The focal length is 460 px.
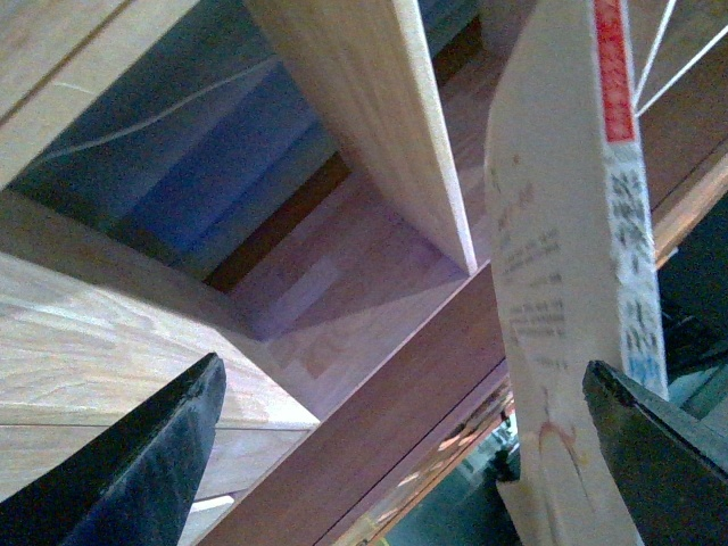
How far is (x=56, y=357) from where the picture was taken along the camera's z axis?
0.329 metres

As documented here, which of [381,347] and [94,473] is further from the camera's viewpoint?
[381,347]

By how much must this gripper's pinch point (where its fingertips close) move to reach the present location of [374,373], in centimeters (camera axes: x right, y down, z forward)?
(0.8, 11.8, 56.9)

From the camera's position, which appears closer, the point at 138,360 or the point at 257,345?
the point at 138,360

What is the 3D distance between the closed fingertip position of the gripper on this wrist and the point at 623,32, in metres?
0.093

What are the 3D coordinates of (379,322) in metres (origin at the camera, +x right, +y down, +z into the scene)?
(0.024, 0.065, 0.688)

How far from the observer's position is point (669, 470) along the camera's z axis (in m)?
0.077

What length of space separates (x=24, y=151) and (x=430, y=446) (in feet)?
2.147

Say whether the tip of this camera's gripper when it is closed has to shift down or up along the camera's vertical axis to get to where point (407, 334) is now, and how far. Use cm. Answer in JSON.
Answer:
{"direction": "down", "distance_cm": 6.0}

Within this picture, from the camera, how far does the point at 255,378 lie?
24.04 inches

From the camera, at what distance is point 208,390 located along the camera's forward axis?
0.092 m

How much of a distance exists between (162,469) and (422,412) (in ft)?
2.187

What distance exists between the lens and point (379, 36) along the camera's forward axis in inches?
11.24

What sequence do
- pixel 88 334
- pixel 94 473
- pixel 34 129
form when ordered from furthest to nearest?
pixel 88 334
pixel 34 129
pixel 94 473

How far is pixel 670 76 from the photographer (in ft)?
2.176

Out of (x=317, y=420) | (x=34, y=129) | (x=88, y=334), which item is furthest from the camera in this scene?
(x=317, y=420)

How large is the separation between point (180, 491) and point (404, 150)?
1.285ft

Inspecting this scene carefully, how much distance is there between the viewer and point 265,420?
20.97 inches

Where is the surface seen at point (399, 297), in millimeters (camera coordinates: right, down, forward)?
(55, 27, 691)

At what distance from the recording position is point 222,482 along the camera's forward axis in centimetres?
57.9

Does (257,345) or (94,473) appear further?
(257,345)

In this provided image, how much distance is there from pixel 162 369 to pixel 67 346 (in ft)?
0.327

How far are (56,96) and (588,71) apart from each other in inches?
6.89

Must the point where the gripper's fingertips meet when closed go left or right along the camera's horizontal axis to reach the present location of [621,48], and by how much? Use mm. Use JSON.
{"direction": "right", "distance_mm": 50}

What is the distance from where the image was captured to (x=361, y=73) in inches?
14.26

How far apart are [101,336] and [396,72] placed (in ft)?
1.093

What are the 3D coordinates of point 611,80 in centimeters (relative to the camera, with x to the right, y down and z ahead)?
(5.7, -4.5, 10.3)
